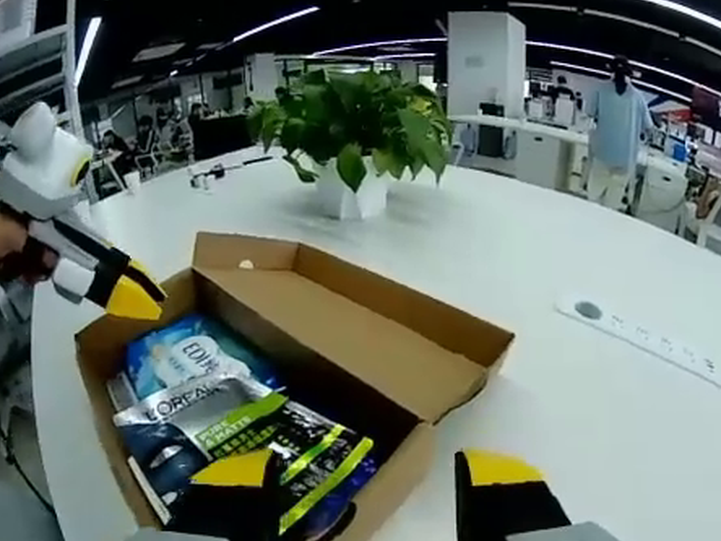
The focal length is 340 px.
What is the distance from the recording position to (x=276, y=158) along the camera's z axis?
129.7cm

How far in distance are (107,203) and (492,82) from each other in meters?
5.241

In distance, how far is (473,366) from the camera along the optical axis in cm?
28.9

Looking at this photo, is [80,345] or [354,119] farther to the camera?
[354,119]

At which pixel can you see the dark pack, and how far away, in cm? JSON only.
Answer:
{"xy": [259, 432], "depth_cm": 19.9}

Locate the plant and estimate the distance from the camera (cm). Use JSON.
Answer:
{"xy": [356, 124], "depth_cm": 52.9}

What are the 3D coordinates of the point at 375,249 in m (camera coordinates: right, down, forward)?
(0.025, -0.034, 0.550)

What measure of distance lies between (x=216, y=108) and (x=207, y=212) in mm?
6190

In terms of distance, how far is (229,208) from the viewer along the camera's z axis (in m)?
0.789

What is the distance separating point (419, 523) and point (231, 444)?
0.461 ft

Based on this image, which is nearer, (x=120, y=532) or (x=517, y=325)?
(x=120, y=532)

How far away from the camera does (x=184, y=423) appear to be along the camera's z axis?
198mm

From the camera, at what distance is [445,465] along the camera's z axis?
229mm

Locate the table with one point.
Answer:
(687, 458)

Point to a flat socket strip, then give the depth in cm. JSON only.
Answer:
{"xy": [640, 330], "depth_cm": 33.9}

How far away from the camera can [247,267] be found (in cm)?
40.0

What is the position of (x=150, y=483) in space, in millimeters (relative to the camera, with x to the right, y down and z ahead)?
(-130, 125, 149)

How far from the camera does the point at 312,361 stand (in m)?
0.228

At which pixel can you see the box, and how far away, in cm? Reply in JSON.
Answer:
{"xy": [444, 359], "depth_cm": 29.1}

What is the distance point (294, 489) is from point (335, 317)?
0.190 metres

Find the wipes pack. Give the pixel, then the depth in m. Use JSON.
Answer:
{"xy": [179, 359], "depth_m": 0.286}

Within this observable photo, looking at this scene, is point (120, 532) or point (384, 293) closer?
point (120, 532)

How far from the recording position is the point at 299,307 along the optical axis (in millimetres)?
325
